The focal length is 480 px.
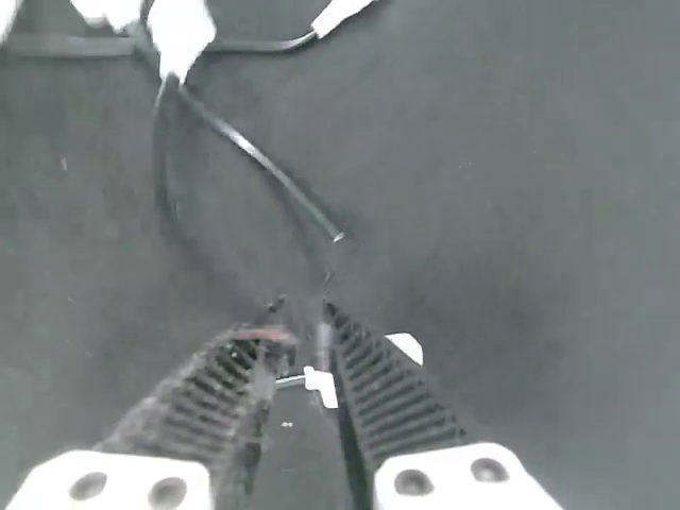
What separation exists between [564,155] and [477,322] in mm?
109

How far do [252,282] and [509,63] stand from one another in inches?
7.22

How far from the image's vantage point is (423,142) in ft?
0.841

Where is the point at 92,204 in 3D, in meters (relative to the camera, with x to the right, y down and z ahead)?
(-0.107, -0.019, 0.215)

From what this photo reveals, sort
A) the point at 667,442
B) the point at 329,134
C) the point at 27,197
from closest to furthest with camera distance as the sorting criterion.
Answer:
the point at 27,197
the point at 329,134
the point at 667,442

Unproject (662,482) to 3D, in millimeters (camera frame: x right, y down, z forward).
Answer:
(220, 157, 320)

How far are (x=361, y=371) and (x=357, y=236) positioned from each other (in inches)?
5.99

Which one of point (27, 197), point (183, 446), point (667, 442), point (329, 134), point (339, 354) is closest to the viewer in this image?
point (183, 446)

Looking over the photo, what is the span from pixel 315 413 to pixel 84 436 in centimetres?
10.8

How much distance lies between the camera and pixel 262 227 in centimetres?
23.7

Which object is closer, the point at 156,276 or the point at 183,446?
the point at 183,446

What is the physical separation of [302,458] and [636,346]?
8.63 inches

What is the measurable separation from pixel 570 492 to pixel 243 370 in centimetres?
28.6

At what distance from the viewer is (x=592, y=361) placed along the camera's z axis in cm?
29.6

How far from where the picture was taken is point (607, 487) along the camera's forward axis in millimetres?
307

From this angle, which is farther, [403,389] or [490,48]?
[490,48]

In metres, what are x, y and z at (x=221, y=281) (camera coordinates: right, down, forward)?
(-0.054, 0.016, 0.233)

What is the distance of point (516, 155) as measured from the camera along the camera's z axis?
272mm

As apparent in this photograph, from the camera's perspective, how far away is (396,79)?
9.83 inches

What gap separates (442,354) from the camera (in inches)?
10.58

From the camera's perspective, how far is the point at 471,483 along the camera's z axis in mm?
74

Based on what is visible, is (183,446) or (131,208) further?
(131,208)

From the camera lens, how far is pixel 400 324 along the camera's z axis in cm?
26.0
